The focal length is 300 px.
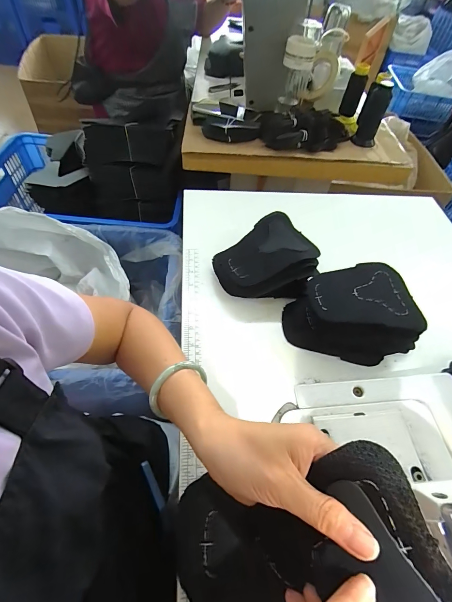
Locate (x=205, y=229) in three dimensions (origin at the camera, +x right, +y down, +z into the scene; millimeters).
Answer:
(-43, -153, 634)

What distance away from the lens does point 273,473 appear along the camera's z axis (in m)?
0.182

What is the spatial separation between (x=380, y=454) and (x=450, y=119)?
177.9 centimetres

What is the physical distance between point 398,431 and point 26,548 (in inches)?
14.02

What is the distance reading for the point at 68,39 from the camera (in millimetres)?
1685

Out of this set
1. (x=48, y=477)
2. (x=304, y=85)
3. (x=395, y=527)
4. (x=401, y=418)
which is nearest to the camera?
(x=395, y=527)

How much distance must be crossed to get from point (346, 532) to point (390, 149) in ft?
2.648

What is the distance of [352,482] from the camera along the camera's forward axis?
6.96 inches

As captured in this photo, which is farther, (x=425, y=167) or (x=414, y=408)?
(x=425, y=167)

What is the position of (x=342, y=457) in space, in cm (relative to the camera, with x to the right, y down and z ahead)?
(7.1, 9.6, 18.1)

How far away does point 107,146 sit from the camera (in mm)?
767

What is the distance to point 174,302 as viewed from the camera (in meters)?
0.635

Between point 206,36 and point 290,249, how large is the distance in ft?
3.854

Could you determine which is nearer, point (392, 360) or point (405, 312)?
point (405, 312)

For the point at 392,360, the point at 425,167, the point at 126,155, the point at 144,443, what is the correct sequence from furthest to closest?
the point at 425,167
the point at 126,155
the point at 144,443
the point at 392,360

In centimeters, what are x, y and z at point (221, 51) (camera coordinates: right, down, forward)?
(-1.4, -77.8, 92.2)

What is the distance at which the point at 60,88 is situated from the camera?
3.733ft

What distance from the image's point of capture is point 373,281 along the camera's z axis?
393 mm

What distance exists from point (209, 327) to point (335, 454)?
25.8 cm

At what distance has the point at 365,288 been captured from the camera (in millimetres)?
386

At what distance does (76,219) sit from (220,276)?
54.9 cm

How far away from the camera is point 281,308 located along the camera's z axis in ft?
1.452

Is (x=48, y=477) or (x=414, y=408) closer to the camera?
(x=48, y=477)
